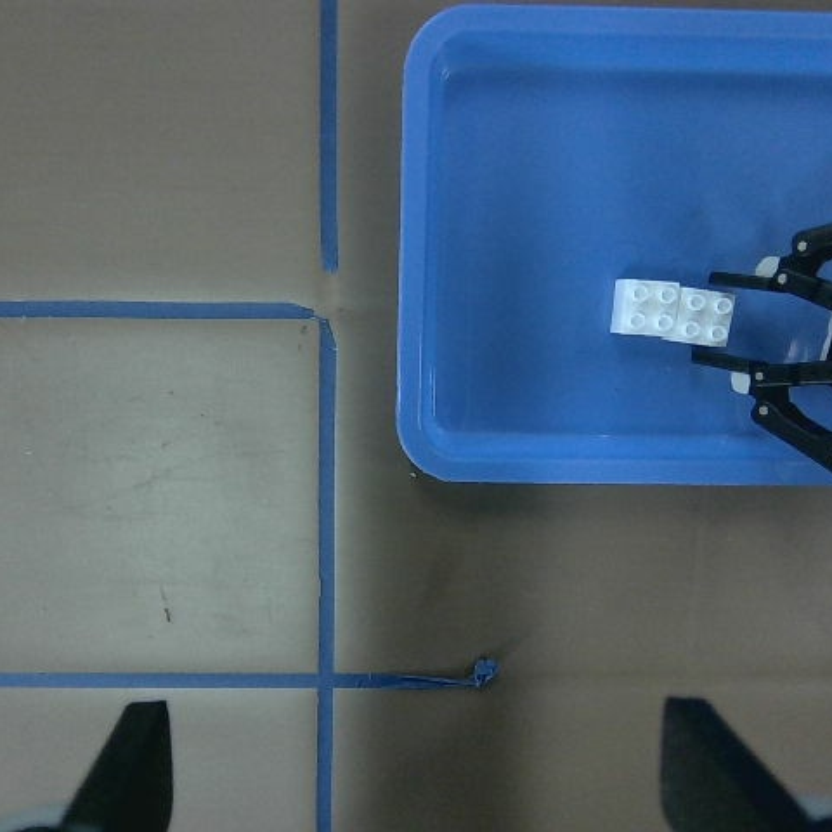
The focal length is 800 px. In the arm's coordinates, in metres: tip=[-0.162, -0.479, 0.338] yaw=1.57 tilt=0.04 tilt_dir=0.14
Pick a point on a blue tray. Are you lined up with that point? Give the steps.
Blue tray: pixel (590, 148)
Going straight down, the gripper lands at: (375, 429)
Offset right in the picture ~ 0.128 m
Offset up in the picture ~ 0.169 m
Picture right, in the arm's axes = (cos(yaw), sin(yaw)) = (cos(1.57), sin(1.57)) = (0.001, 1.000)
Picture up, in the arm's axes = (-sin(yaw), cos(yaw)) = (-1.000, 0.001)
Move = offset right * picture right + offset up * picture up = 0.128 * (0.001, 1.000) + 0.169 * (-1.000, 0.001) = (-0.169, 0.128) m
New position = tip + move = (-0.162, -0.479) + (-0.169, 0.128) = (-0.331, -0.351) m
Length of the move = sqrt((-0.169)**2 + 0.128**2) = 0.212 m
Lined up (within 0.02 m)? 0.212 >= 0.02, so no
